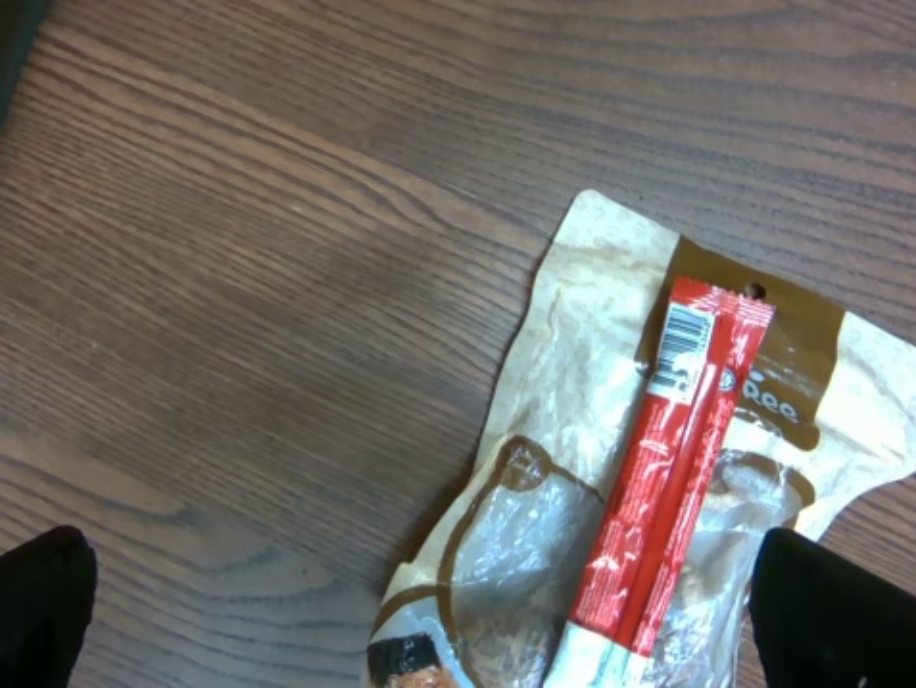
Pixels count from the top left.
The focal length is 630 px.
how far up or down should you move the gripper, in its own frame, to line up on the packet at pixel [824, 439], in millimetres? Down by 57 millimeters
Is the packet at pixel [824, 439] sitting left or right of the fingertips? Right
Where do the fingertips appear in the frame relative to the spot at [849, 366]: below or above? Below
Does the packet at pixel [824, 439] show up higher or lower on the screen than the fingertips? Higher
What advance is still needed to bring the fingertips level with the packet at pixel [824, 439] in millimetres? 116 millimeters
